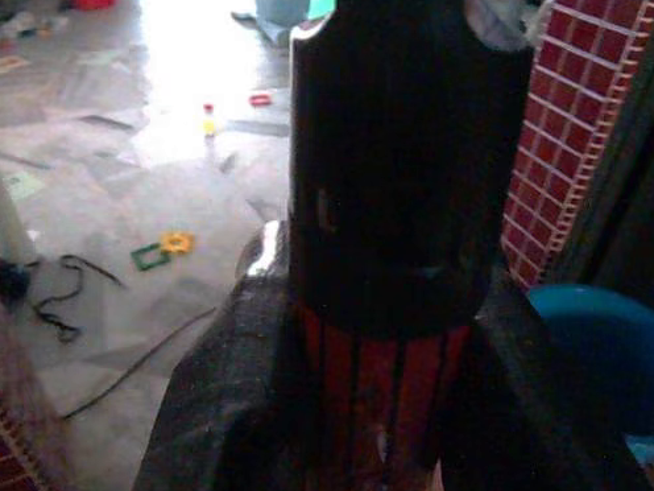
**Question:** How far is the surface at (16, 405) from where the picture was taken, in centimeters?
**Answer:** Its depth is about 66.4 centimeters.

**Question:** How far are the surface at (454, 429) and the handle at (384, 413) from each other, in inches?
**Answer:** Straight line: 0.4 inches.

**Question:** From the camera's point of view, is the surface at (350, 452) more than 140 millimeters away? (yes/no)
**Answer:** no

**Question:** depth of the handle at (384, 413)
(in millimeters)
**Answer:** Looks like 67 millimeters.

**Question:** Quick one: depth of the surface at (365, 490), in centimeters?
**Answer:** I'd estimate 7.8 centimeters.

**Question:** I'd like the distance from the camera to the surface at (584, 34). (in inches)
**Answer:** It's roughly 31.2 inches from the lens.

